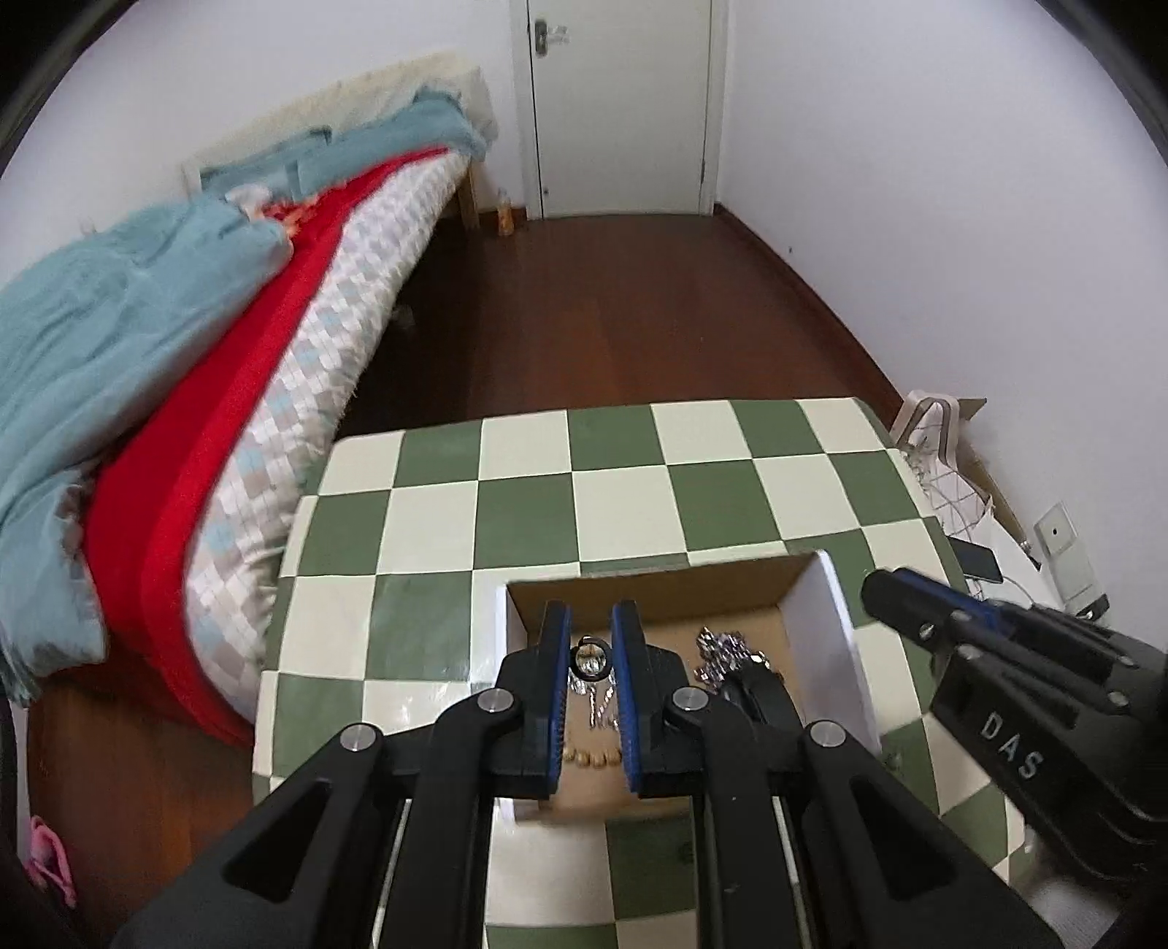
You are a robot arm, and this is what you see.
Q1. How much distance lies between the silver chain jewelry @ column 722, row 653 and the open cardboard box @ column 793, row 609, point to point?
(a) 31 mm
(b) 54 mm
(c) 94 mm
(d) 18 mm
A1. b

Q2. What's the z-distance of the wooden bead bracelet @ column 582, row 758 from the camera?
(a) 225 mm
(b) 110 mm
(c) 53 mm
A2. a

